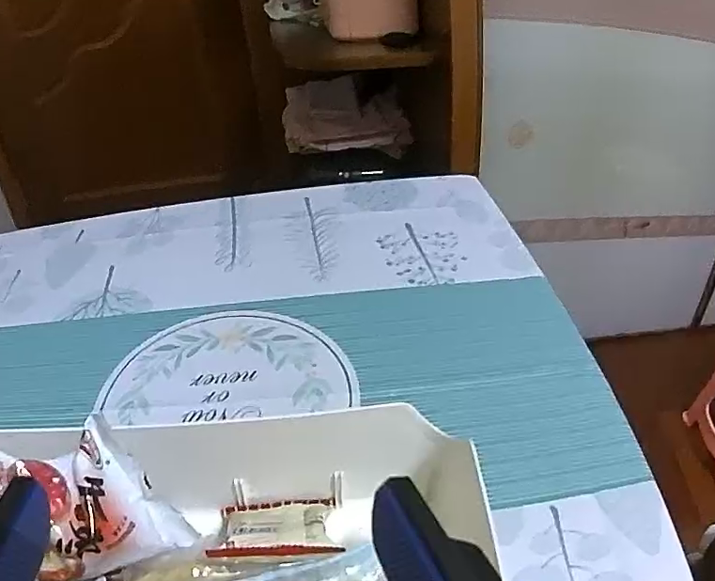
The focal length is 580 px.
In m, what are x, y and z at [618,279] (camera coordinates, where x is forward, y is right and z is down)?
(1.302, 0.644, -0.035)

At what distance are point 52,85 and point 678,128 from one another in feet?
5.318

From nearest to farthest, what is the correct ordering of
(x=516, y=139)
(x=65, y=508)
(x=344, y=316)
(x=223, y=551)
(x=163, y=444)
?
(x=65, y=508) < (x=223, y=551) < (x=163, y=444) < (x=344, y=316) < (x=516, y=139)

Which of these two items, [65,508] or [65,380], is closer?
[65,508]

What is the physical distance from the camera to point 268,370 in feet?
1.440

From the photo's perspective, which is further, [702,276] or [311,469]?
[702,276]

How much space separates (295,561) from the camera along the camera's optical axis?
0.261 metres

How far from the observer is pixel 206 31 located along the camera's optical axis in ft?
4.655

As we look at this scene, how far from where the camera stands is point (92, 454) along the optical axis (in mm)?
259

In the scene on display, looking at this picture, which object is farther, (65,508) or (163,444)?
(163,444)

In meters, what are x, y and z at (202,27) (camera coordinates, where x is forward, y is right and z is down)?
(1.411, -0.383, -0.722)

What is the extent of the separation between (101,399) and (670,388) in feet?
4.395

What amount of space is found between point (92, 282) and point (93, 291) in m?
0.015

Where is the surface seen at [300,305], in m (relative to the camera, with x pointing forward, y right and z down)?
(0.501, -0.050, 0.013)

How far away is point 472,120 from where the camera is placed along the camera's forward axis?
0.996 metres

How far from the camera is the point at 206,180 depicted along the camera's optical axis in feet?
5.586

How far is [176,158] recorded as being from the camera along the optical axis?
1.643m

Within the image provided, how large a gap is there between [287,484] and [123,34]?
1.461 meters

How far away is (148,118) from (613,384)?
1.443 metres

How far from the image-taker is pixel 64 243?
0.598 m

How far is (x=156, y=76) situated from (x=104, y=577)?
1489mm

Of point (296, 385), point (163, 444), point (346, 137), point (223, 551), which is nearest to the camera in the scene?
point (223, 551)

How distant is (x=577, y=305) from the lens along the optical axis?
1.332 m
